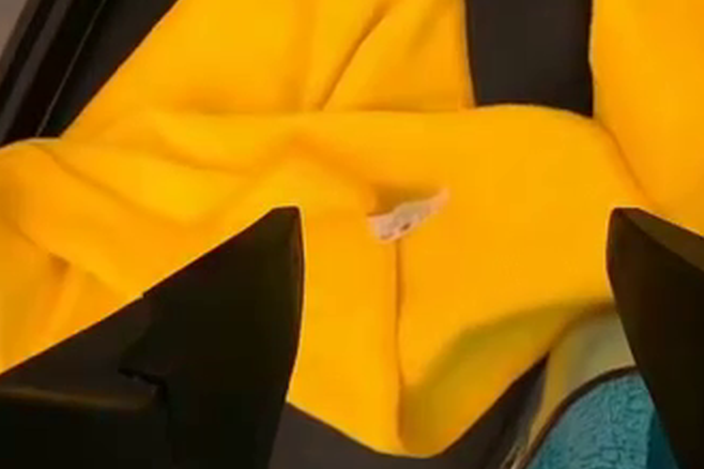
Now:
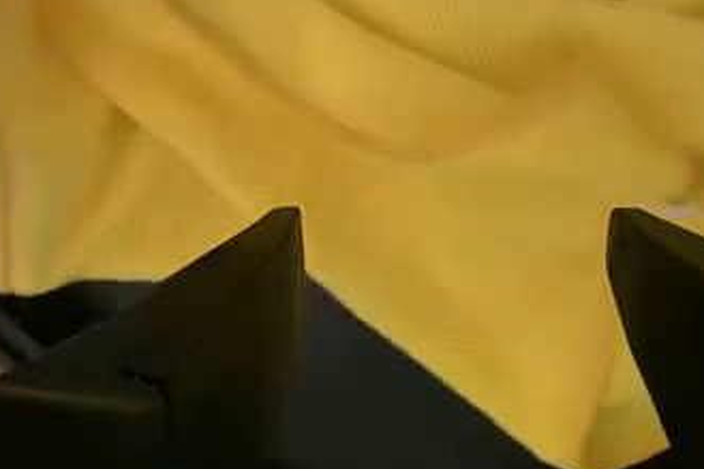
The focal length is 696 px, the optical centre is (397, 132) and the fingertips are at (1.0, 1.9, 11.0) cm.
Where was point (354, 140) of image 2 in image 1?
[181, 229]
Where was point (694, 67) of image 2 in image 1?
[364, 135]
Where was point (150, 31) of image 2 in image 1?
[61, 194]
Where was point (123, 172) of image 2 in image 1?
[58, 295]
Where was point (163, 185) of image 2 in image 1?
[86, 299]
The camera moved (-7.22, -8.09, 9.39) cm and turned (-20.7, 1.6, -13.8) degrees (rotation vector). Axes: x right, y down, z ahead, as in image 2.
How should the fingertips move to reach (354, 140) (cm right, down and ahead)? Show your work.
Same point in image 1: (181, 229)
Lens distortion: small
With the camera's turn undone = (181, 229) rotated by (20.7, -1.6, 13.8) degrees = (166, -83)
Disparity in y = -83 - 140 = -223 px
Pixels from centre = -83 - 132 = -215 px
Depth = (focal length * move down - pixels from centre * move ahead) / disparity = (696 * (-8.09) - (-215) * 9.39) / (-223) = (-5630.64 - (-2018.85)) / (-223) = -3611.79 / (-223) = 16.2 cm
Right of the camera = (x - centre x) * depth / focal length = (354 - 397) * 16.2 / 696 = -1.0 cm
Down from the camera = (y - centre y) * depth / focal length = (140 - 132) * 16.2 / 696 = 0.2 cm
From the fingertips = (right, down, depth) - fingertips = (-1.0, 0.2, 16.2) - (1.0, 1.9, 11.0) = (-2.0, -1.7, 5.2) cm
Between the fingers? no
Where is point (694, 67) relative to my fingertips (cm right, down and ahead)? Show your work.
Same point in image 1: (364, 135)
Lens distortion: small
With the camera's turn undone = (364, 135) rotated by (20.7, -1.6, 13.8) degrees = (374, -137)
Disparity in x = 374 - 694 = -320 px
Pixels from centre = 374 - 397 = -23 px
Depth = (focal length * move right - pixels from centre * move ahead) / disparity = (696 * (-7.22) - (-23) * 9.39) / (-320) = (-5025.12 - (-215.97)) / (-320) = -4809.15 / (-320) = 15.0 cm
Right of the camera = (x - centre x) * depth / focal length = (694 - 397) * 15.0 / 696 = 6.4 cm
Down from the camera = (y - centre y) * depth / focal length = (67 - 132) * 15.0 / 696 = -1.4 cm
From the fingertips = (right, down, depth) - fingertips = (6.4, -1.4, 15.0) - (1.0, 1.9, 11.0) = (5.4, -3.3, 4.0) cm
Between the fingers? no
